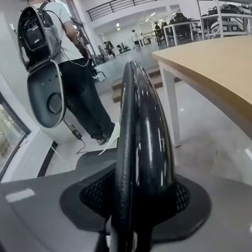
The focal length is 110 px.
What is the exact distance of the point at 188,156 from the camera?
2.462 ft

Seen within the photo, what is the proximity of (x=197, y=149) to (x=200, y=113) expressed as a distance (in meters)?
0.43

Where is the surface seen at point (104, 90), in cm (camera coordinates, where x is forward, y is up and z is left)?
(229.9, 78.9, 49.7)

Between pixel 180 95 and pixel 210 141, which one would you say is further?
pixel 180 95

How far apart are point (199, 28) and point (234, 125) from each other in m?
5.40

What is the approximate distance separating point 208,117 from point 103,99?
1865 mm

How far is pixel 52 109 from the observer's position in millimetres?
738

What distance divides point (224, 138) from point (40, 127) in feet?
6.98

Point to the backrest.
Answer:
(140,135)

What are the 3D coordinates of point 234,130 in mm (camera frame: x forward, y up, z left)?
(672, -81, -921)

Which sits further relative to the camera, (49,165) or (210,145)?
(49,165)

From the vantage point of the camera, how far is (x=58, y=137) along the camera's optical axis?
1.47m

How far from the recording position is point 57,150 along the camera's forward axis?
4.889 feet

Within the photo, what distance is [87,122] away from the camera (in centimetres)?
104.6

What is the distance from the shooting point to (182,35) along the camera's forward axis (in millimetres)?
2699

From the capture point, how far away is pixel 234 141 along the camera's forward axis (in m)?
0.62

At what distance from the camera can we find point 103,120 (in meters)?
1.07

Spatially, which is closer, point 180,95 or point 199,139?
point 199,139
